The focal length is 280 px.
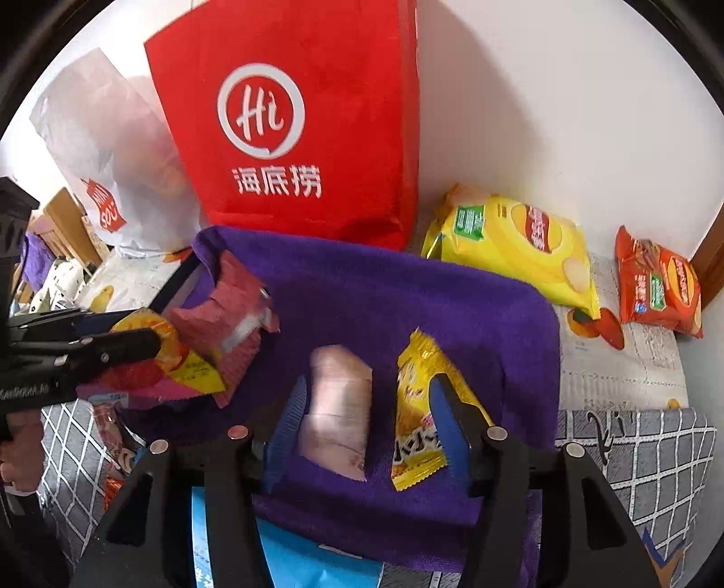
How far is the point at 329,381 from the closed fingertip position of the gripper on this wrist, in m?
0.046

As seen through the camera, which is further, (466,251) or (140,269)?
(140,269)

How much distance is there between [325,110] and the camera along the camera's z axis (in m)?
0.153

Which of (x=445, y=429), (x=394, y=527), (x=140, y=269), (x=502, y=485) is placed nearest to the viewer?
(x=502, y=485)

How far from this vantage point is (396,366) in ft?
0.646

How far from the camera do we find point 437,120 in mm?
228

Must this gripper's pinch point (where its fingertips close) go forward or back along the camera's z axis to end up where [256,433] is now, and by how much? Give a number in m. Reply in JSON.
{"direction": "back", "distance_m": 0.055}

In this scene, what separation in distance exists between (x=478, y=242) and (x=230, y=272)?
20.4 cm

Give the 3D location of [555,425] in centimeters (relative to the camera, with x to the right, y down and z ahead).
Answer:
(11.6, 7.3, 13.3)

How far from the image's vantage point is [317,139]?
0.173 meters

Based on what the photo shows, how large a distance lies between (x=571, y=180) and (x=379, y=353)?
0.280m

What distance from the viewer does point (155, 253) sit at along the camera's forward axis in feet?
0.996

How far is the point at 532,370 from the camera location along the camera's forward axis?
16.6 cm

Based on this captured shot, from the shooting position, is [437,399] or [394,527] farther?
[394,527]

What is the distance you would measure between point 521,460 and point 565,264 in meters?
0.227

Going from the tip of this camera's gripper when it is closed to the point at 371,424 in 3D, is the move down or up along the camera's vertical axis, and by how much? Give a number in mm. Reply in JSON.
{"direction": "down", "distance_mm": 40}

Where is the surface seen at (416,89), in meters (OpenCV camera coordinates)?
(0.039, -0.176, 0.172)

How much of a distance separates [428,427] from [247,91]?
25.5cm

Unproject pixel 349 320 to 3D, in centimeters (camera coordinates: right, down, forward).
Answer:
(-1.5, 1.1, 22.3)

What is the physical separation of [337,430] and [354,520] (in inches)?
2.35

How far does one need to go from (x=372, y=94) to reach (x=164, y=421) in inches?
11.15

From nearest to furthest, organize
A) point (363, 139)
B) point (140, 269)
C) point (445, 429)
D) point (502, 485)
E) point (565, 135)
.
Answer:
point (502, 485) < point (445, 429) < point (363, 139) < point (565, 135) < point (140, 269)

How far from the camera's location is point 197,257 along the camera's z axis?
25.5cm

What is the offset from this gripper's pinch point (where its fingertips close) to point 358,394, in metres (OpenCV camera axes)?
(-0.007, 0.016, 0.034)

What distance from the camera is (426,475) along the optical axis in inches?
5.56

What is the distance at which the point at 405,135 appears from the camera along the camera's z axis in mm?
159

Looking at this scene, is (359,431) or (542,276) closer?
(359,431)
